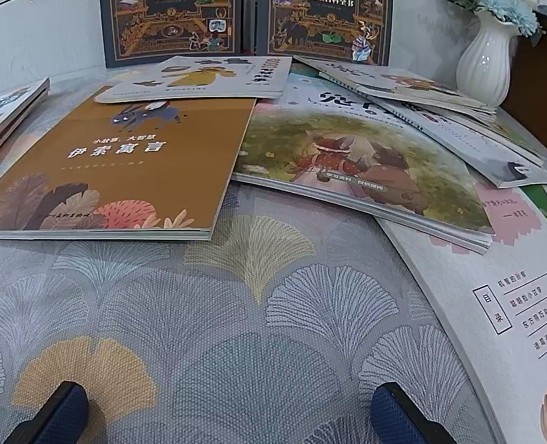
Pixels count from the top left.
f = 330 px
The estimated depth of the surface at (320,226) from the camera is 0.167 m.
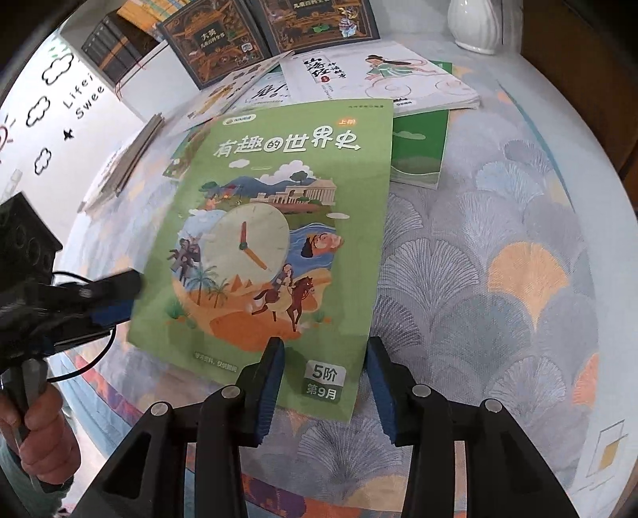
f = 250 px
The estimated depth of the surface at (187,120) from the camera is 0.303 m.
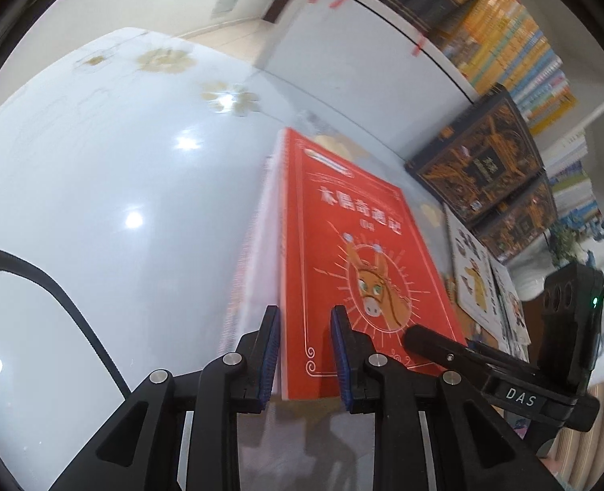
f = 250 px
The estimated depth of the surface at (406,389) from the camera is 0.060 m.
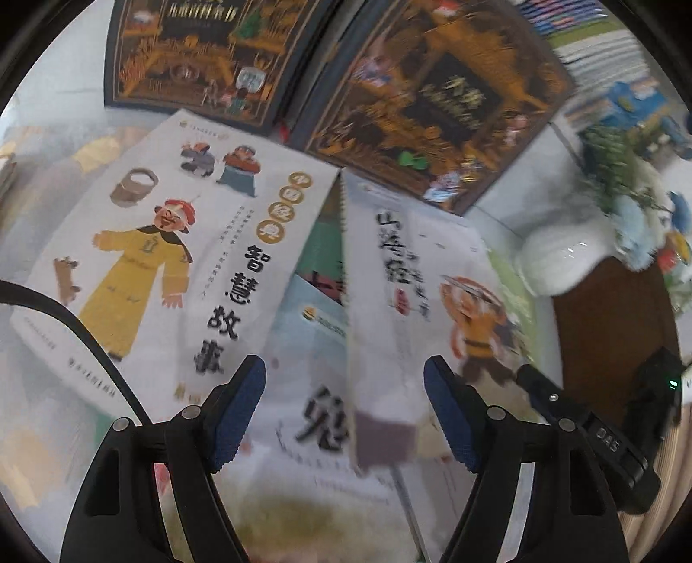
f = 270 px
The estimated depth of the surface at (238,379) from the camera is 0.089 m.
